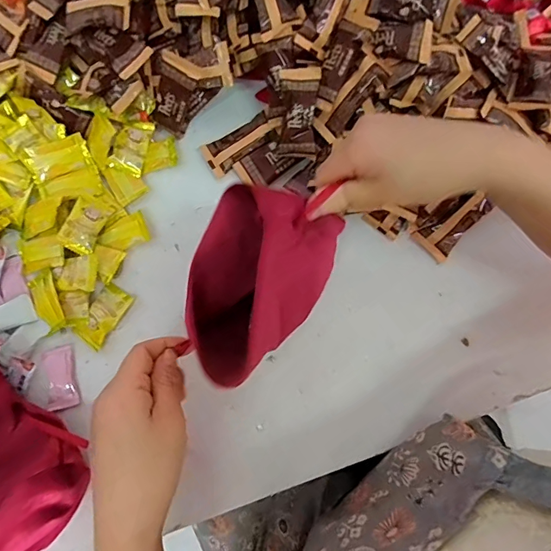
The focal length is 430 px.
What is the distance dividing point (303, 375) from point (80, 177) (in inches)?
11.37

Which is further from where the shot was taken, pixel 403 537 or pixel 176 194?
pixel 176 194

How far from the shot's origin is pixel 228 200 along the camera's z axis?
0.966ft

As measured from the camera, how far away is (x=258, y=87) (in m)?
0.443

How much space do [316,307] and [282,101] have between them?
198mm

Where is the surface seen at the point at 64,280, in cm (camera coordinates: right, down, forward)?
(-19.2, 0.5, 38.2)

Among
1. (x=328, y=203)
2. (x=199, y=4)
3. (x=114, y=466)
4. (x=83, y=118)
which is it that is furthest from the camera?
(x=83, y=118)

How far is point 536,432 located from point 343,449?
0.499 m

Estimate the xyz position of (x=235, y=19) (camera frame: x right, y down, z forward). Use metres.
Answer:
(-0.037, -0.238, 0.392)

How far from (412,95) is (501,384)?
0.882 ft

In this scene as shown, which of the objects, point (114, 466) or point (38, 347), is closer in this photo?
point (114, 466)

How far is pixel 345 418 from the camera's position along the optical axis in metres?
0.379

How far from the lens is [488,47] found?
1.267ft

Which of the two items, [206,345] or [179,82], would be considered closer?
[206,345]

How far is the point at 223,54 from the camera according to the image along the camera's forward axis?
15.34 inches

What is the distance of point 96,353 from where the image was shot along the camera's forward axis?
38.5cm

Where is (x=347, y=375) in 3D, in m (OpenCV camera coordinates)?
(0.064, 0.090, 0.386)

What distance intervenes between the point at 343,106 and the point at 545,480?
0.313 meters

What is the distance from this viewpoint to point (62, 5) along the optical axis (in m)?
0.381

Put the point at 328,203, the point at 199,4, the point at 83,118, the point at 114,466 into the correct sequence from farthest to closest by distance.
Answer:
the point at 83,118
the point at 199,4
the point at 328,203
the point at 114,466

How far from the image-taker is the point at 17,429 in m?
0.341

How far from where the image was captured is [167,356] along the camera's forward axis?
302 mm

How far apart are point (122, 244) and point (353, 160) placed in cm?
23.4
